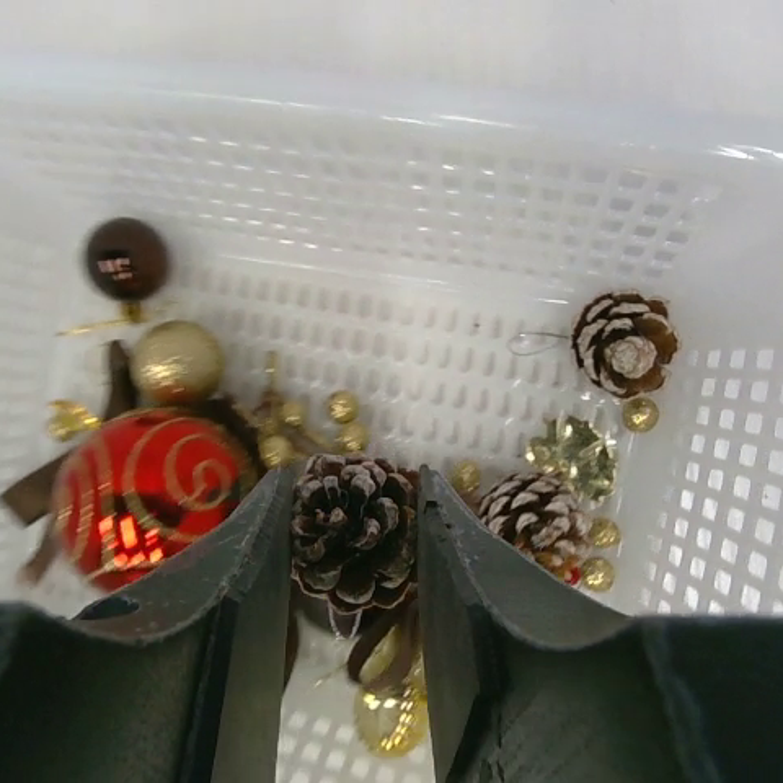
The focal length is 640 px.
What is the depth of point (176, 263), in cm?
29.4
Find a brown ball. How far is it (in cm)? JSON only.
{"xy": [126, 255], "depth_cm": 27.3}
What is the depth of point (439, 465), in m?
0.282
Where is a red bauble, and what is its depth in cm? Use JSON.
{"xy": [149, 491], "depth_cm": 23.0}
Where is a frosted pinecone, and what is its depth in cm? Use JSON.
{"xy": [354, 526], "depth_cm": 13.0}
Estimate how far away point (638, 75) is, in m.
0.266
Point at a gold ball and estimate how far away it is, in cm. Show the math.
Pixel: (176, 361)
Endpoints: (131, 362), (224, 362)
Span in the image = 224 - 131 = 93 px
Physical span ≈ 3.9 cm
Depth = focal length * physical span / span in the image = 640 * 3.9 / 93 = 26.8 cm
